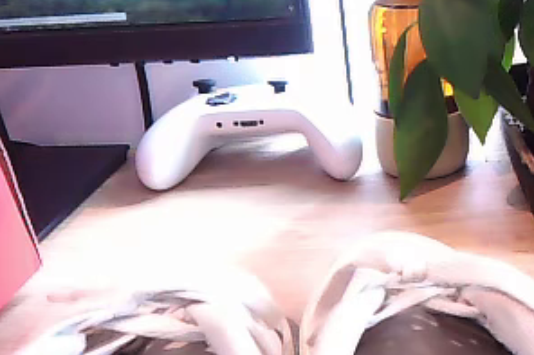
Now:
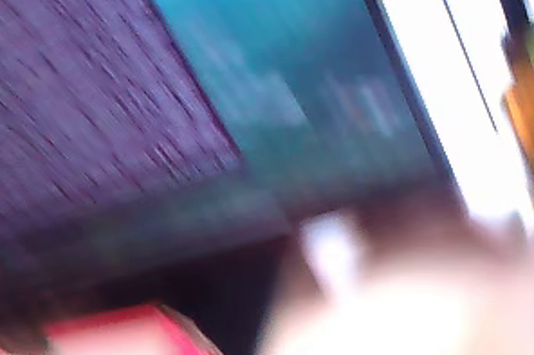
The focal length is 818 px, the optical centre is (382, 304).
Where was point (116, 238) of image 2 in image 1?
out of view
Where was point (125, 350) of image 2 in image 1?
out of view
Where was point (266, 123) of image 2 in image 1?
out of view
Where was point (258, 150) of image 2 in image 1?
out of view
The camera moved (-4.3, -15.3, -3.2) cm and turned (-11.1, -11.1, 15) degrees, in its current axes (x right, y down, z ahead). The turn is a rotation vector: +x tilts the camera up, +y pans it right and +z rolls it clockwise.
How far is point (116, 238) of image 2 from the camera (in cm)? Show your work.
In image 1: out of view, so can't triangulate
Depth by eye ~ 49.1 cm
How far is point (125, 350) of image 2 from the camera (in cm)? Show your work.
In image 1: out of view, so can't triangulate
Depth by eye ~ 46.2 cm
